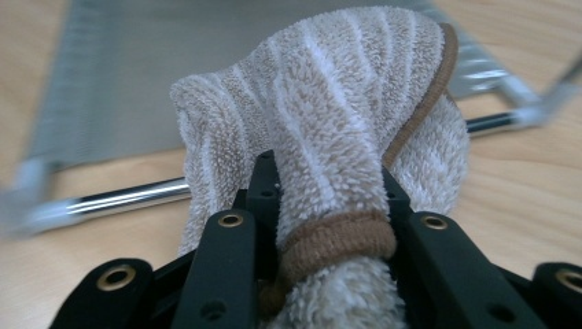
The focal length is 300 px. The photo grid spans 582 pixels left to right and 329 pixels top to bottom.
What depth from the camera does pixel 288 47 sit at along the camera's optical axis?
0.11 metres

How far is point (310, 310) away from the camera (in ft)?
0.20

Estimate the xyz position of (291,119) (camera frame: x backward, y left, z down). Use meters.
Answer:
(-0.088, 0.000, -0.013)

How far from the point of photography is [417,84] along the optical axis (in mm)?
107

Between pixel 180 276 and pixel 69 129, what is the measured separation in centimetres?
13.5

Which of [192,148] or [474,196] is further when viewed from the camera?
[474,196]

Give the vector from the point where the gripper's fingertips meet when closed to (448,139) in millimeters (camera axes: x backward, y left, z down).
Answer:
(-11, -57, -17)

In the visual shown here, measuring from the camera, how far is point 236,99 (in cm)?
11.8

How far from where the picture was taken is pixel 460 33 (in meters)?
0.23

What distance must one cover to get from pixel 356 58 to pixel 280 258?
0.07 meters

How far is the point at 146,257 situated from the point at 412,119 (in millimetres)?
117

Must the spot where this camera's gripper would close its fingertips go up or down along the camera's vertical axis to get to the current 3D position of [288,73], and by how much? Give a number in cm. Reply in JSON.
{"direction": "up", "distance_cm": 3.6}

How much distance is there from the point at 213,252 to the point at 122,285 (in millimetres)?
17

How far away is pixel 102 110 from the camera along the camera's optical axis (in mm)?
165

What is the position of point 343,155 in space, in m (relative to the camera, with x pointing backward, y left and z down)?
(-0.077, -0.014, -0.002)

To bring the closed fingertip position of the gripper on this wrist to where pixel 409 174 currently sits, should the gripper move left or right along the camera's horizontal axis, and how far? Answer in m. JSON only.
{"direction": "right", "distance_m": 0.038}

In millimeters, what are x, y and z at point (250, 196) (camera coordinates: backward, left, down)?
(-78, 10, 8)

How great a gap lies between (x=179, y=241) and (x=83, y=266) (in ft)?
0.13

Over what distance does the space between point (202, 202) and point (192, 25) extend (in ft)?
0.54

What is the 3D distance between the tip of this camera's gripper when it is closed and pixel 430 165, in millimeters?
47

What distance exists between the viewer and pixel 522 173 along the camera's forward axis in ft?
0.50

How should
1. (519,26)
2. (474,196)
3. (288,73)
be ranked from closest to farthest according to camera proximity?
(288,73), (474,196), (519,26)

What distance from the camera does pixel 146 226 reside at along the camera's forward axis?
127 millimetres

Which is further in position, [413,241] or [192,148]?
[192,148]

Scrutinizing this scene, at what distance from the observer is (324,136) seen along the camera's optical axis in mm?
81

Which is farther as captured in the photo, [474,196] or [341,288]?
[474,196]

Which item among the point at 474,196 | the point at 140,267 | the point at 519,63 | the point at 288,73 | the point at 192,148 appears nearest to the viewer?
the point at 140,267
